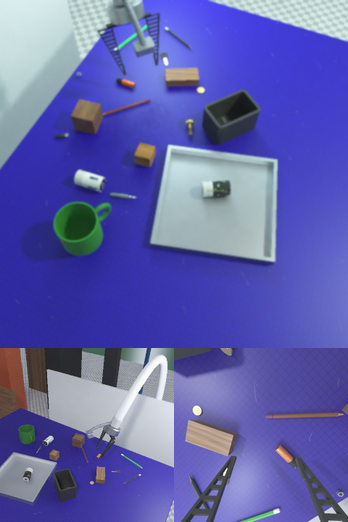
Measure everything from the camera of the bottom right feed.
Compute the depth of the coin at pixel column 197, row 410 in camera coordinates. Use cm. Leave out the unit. 17.2
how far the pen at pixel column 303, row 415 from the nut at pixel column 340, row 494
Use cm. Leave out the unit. 17.6
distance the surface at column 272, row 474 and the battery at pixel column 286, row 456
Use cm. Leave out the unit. 5.6
